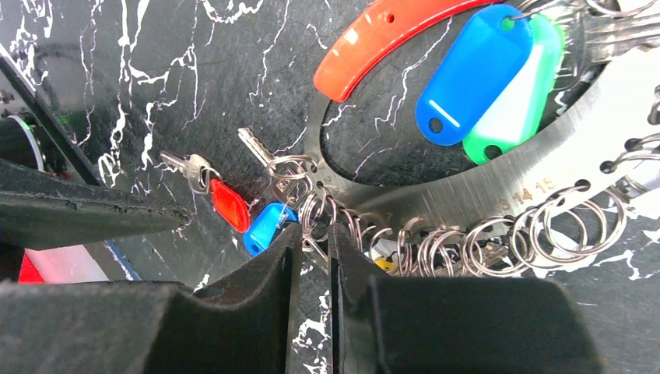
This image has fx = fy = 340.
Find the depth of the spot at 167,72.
202 millimeters

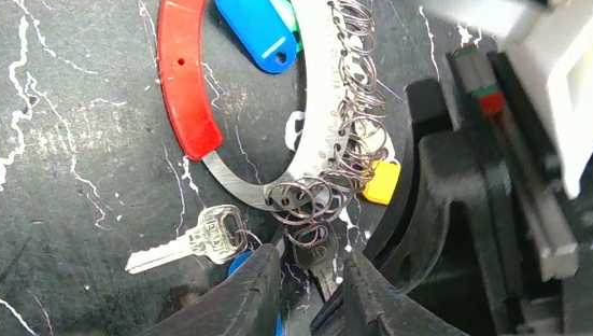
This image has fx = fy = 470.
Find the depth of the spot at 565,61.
87 millimeters

